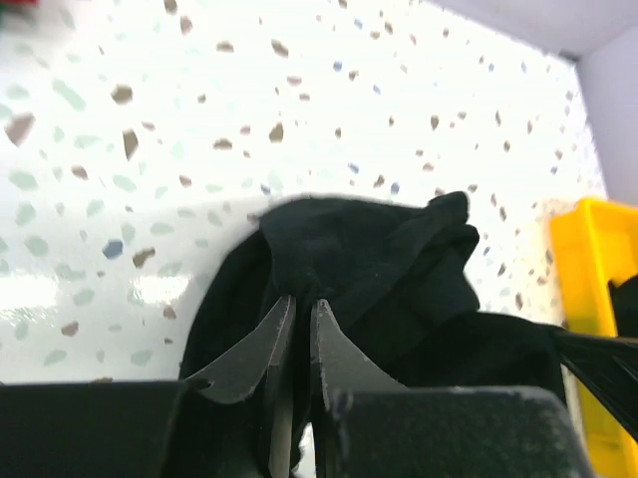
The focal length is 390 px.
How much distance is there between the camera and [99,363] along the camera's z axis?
0.905ft

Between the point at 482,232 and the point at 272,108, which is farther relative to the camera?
the point at 482,232

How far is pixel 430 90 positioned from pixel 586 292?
0.34m

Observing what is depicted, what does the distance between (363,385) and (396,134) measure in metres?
0.43

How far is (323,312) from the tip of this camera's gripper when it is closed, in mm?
25

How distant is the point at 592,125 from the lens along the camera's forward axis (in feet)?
2.45

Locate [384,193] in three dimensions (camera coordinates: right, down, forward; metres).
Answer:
(0.066, -0.055, 0.437)

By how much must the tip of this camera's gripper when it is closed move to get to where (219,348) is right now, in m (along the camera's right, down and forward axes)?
(-0.075, 0.059, 0.155)

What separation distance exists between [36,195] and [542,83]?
739 millimetres

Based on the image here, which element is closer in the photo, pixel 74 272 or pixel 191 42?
pixel 74 272

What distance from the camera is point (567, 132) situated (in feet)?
2.17

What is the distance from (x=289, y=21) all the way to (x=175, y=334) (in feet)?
1.16

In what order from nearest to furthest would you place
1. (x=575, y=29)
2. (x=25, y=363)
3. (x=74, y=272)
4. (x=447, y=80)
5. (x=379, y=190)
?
(x=25, y=363) → (x=74, y=272) → (x=379, y=190) → (x=447, y=80) → (x=575, y=29)

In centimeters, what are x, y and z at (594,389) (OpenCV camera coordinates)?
(16.5, 9.1, 23.6)

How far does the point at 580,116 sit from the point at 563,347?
0.62 meters

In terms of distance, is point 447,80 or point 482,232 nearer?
point 482,232

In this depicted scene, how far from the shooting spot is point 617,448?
1.516 feet

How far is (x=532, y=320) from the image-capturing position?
506 millimetres

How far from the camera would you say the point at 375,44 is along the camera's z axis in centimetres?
48.7

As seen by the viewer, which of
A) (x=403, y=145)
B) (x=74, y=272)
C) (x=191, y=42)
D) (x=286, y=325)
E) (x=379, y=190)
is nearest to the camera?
(x=286, y=325)

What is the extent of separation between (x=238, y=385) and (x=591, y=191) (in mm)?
757

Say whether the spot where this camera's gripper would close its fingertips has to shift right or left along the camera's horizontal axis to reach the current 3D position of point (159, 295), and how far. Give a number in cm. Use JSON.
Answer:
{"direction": "left", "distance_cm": 12.2}

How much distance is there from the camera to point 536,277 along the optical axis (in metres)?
0.53

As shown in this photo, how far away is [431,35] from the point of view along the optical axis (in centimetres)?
54.4

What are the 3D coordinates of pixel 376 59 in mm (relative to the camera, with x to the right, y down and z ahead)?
(63, -228, 481)

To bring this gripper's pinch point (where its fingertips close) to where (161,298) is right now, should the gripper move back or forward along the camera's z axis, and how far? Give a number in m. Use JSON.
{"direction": "forward", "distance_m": 0.157}

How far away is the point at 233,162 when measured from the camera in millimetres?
360
